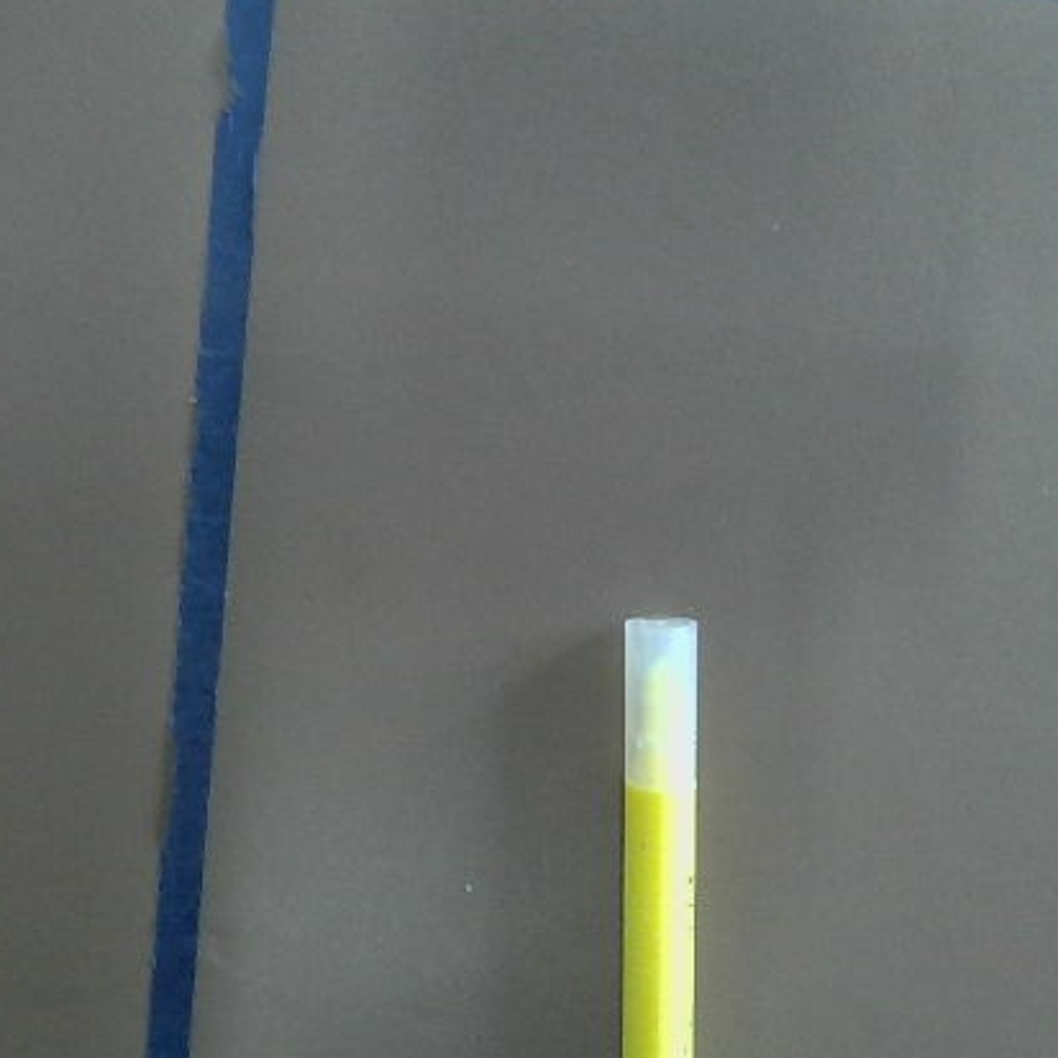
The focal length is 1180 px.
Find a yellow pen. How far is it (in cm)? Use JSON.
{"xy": [659, 646], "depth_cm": 25.3}
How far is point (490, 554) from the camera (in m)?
0.260
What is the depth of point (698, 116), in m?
0.253
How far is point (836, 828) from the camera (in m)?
0.267
